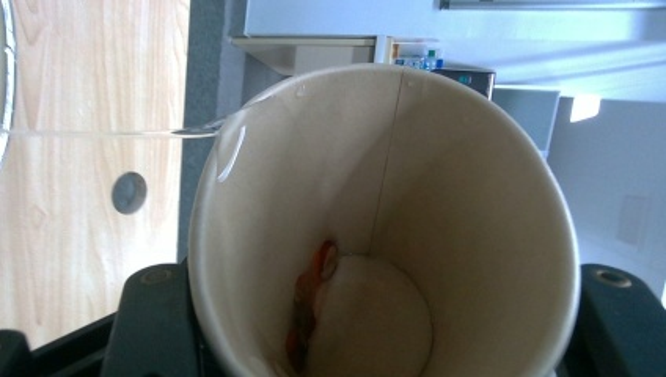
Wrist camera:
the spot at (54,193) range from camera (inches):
12.3
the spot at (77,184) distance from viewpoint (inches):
13.1
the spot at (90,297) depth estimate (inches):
14.2
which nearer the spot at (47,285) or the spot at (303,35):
spot at (47,285)
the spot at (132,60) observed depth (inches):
14.7
